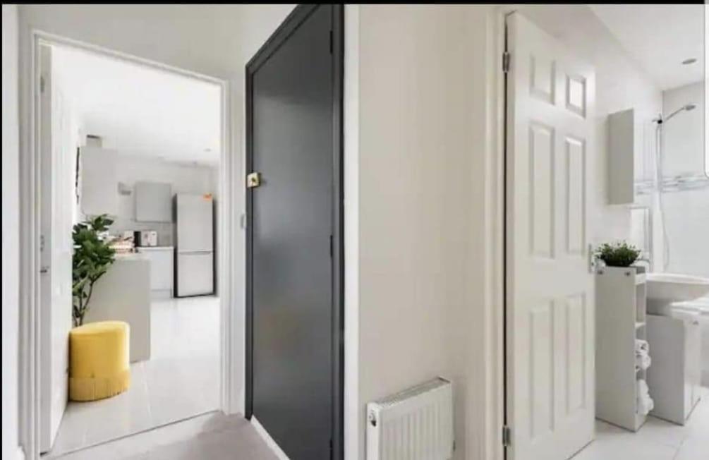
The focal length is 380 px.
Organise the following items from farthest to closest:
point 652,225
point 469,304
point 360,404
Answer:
point 652,225 > point 469,304 > point 360,404

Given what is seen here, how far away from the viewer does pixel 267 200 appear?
2.09 meters

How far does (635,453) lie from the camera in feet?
6.53

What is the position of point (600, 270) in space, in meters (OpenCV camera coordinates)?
(1.52, 0.25, 2.34)

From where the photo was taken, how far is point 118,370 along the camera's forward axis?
2596mm

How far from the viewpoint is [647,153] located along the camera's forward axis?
319 cm

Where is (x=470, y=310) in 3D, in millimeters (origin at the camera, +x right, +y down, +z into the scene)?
(512, 352, 1664)

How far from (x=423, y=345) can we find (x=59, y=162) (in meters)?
2.26

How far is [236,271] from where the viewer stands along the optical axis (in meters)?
2.36

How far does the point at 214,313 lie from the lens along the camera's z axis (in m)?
5.35

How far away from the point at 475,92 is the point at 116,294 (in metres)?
3.24

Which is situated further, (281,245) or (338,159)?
(281,245)

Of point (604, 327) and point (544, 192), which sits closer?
point (544, 192)

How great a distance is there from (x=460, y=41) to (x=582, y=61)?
835mm

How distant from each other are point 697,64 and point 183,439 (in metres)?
4.54

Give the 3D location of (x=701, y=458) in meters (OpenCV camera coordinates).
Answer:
(1.78, 1.17, 1.94)

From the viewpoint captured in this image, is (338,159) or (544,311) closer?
(338,159)

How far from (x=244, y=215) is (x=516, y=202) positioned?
157 cm

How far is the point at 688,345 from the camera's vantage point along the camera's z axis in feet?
7.61

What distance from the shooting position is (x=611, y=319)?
7.47 feet

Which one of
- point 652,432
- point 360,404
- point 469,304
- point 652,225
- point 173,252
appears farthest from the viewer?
point 173,252

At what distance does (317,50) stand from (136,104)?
3064mm

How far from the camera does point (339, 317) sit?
1.47 m
